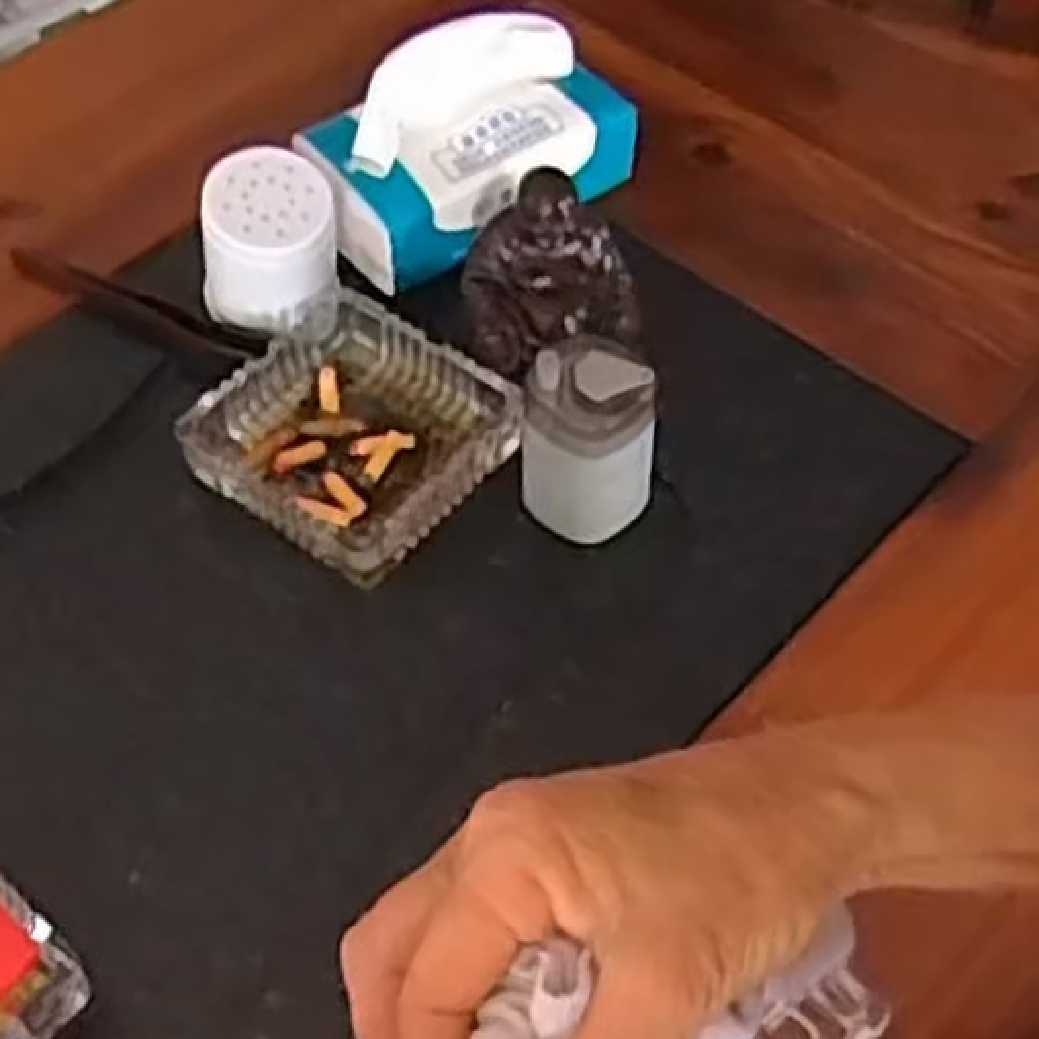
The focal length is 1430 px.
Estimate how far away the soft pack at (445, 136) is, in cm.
74.7
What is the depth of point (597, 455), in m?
0.622
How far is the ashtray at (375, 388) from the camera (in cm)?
68.3
